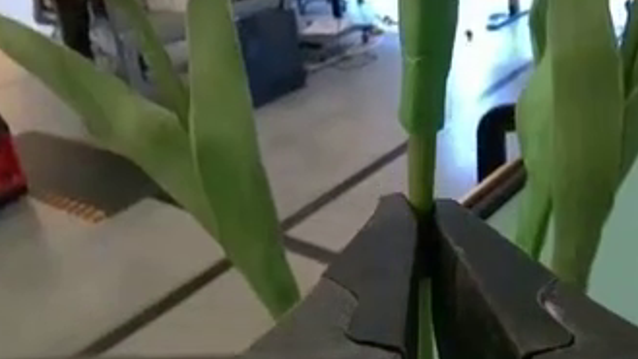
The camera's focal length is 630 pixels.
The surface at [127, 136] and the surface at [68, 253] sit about 238 cm from each other.
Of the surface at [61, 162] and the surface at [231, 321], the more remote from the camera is the surface at [61, 162].
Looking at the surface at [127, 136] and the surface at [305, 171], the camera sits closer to the surface at [127, 136].
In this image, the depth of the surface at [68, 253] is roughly 236 cm.
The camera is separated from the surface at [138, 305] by 199 cm.
